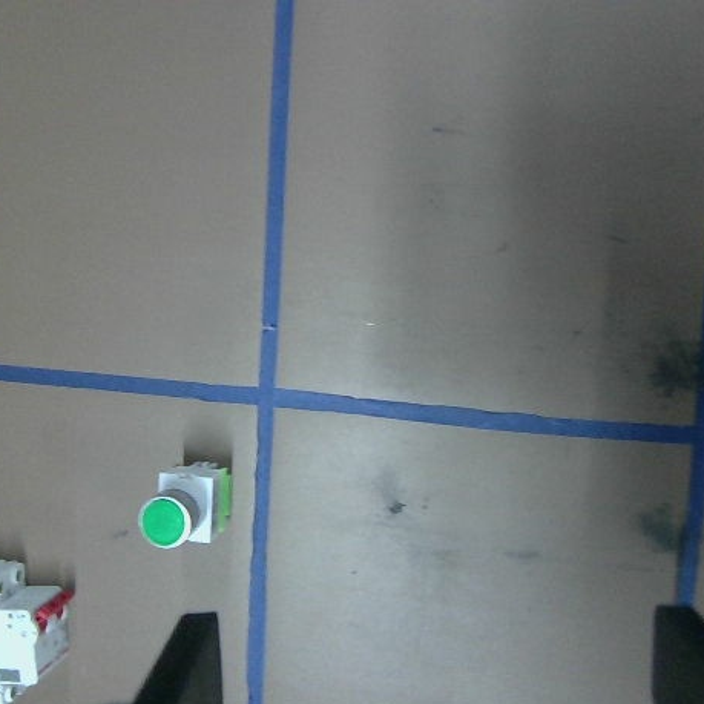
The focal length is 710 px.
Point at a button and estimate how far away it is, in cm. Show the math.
Position in the image: (183, 511)
Edges: (146, 503), (183, 540)
Apparent size = sqrt((183 - 146)^2 + (540 - 503)^2) = 52 px
Actual size: about 2.7 cm
Distance from the camera = focal length * actual size / apparent size = 710 * 2.7 / 52 = 36.9 cm
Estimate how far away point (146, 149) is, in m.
0.40
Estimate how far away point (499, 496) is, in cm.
40.1
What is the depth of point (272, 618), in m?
0.42
